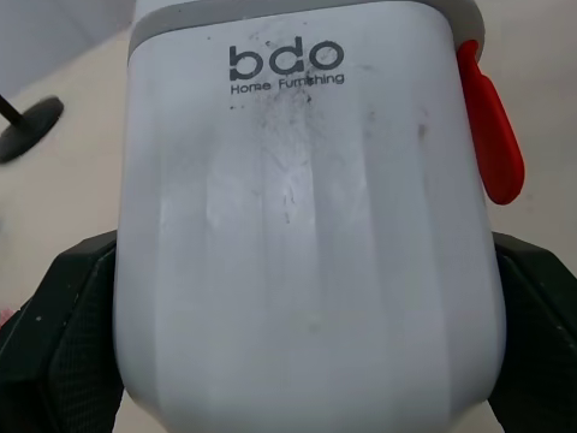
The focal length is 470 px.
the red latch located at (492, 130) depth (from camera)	94 millimeters
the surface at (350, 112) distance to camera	75 millimeters
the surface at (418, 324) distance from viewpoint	66 millimeters
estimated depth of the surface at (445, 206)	72 millimeters
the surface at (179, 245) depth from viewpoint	71 millimeters
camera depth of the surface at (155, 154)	77 millimeters
